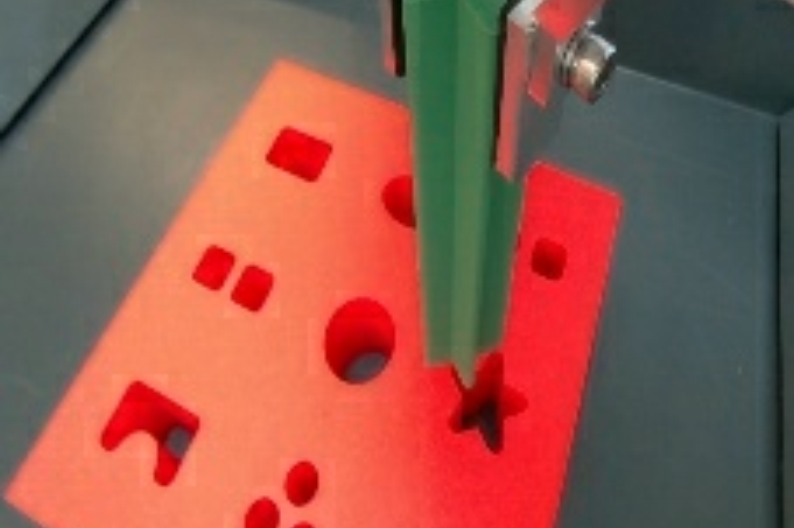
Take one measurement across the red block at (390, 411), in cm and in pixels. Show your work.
True size ≈ 22.9 cm
Edges: (124, 305), (563, 480)
Apparent size = √((563 − 124)² + (480 − 305)²) = 473 px
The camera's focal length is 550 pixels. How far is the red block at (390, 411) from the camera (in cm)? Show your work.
Depth = focal length × true size / apparent size = 550 × 22.9 / 473 = 26.6 cm
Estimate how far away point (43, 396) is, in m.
0.311
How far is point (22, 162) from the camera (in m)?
0.388
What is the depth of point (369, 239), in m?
0.300
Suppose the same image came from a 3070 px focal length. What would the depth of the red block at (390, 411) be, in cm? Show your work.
Depth = focal length × true size / apparent size = 3070 × 22.9 / 473 = 148.6 cm
